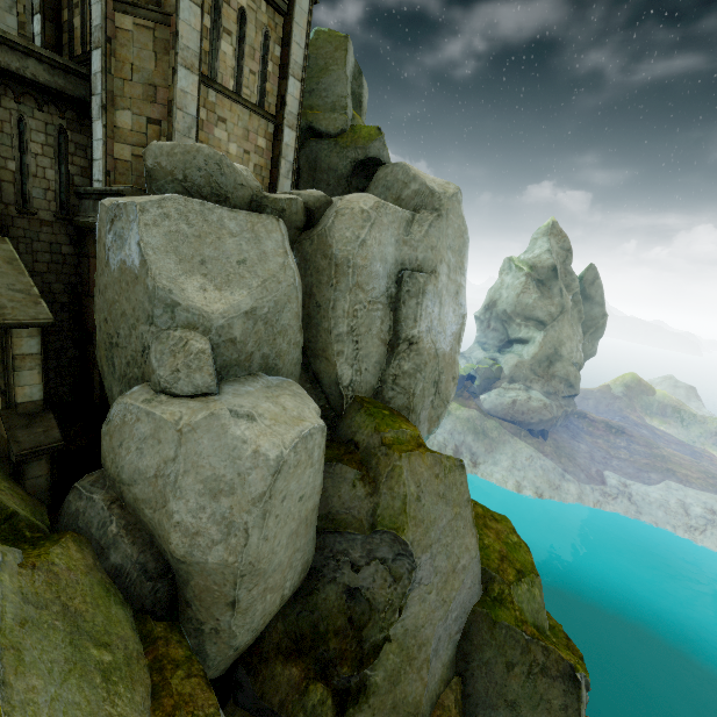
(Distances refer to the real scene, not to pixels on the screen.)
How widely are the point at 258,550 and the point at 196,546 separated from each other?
1.15 metres

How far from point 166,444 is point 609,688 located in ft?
140

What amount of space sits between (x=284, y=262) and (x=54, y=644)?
8.42 m

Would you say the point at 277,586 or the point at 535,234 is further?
the point at 535,234

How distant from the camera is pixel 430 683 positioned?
33.4 ft

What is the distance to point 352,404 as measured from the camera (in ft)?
40.7

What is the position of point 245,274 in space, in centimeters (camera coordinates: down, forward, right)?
(-214, 947, -288)

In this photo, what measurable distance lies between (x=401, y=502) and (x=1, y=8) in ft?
89.9

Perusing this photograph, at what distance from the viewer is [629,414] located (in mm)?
63976

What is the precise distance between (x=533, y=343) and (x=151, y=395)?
5367 centimetres

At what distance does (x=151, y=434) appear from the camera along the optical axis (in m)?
7.57

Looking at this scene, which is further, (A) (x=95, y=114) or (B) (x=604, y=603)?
(B) (x=604, y=603)

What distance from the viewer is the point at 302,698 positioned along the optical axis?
920 centimetres

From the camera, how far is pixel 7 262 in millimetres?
9045

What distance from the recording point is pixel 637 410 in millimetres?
65080

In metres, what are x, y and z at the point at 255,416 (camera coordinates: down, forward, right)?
(1.21, 7.75, -2.16)

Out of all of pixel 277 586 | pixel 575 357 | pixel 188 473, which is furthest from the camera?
pixel 575 357

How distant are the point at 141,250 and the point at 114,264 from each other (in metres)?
1.22

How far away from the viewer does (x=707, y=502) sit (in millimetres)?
40630

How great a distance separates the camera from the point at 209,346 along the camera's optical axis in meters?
8.28

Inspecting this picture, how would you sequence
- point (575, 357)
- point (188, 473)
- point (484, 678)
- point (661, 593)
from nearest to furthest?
point (188, 473) < point (484, 678) < point (661, 593) < point (575, 357)

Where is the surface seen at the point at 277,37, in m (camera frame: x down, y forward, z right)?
(-11.38, 13.15, -2.89)

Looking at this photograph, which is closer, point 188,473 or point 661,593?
point 188,473
